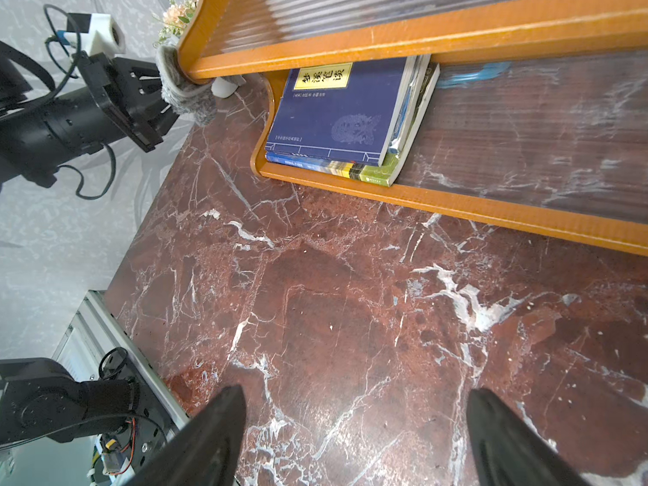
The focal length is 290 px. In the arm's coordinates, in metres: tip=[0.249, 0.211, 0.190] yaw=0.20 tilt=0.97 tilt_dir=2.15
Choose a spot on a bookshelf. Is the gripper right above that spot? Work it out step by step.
Bookshelf: pixel (609, 13)
Spot straight below the gripper: (459, 380)
Gap right in the image ≈ 0.109 m
Gap up in the image ≈ 0.138 m
Image right, in the arm's axes = (cos(yaw), sin(yaw)) = (cos(0.20), sin(0.20)) = (0.980, 0.199)
Image up, in the arm's axes = (-sin(yaw), cos(yaw)) = (-0.199, 0.980)
Move = gap right × image right + gap up × image up = 0.109 × (0.980, 0.199) + 0.138 × (-0.199, 0.980) = (0.079, 0.157) m
New position = tip + move = (0.249, 0.211) + (0.079, 0.157) = (0.328, 0.368) m
Distance to move = √(0.079² + 0.157²) = 0.176 m
Lined up (within 0.02 m)? 0.176 ≥ 0.02, so no
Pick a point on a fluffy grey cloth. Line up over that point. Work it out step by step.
Fluffy grey cloth: pixel (190, 97)
Spot straight below the gripper: (459, 380)
Gap right in the image ≈ -0.240 m
Gap up in the image ≈ 0.278 m
Image right, in the arm's axes = (cos(yaw), sin(yaw)) = (cos(0.20), sin(0.20)) = (0.980, 0.199)
Image up, in the arm's axes = (-sin(yaw), cos(yaw)) = (-0.199, 0.980)
Move = gap right × image right + gap up × image up = -0.240 × (0.980, 0.199) + 0.278 × (-0.199, 0.980) = (-0.291, 0.225) m
New position = tip + move = (0.249, 0.211) + (-0.291, 0.225) = (-0.042, 0.436) m
Distance to move = √((-0.291)² + 0.225²) = 0.368 m
Lined up before the move (within 0.02 m)? 0.368 ≥ 0.02, so no
